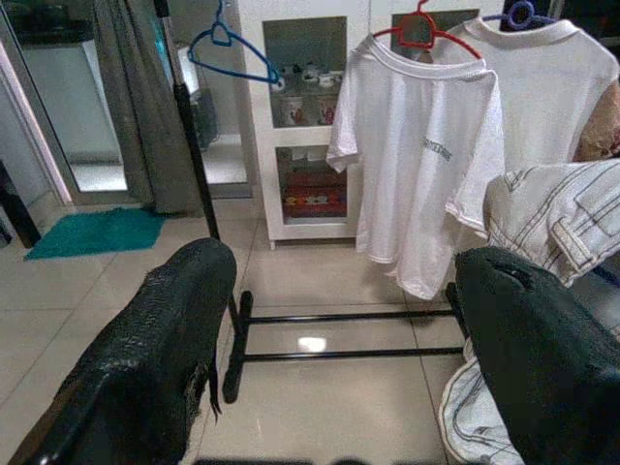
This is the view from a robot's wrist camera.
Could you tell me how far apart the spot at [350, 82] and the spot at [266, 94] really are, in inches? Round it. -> around 15 inches
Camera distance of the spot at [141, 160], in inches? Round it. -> around 57 inches
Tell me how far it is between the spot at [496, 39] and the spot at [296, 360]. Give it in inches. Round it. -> around 32 inches
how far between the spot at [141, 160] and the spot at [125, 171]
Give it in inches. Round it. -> around 4 inches
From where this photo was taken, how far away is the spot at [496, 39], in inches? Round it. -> around 27 inches
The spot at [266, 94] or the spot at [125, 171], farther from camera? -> the spot at [125, 171]
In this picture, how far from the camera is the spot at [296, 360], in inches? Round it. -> around 40 inches
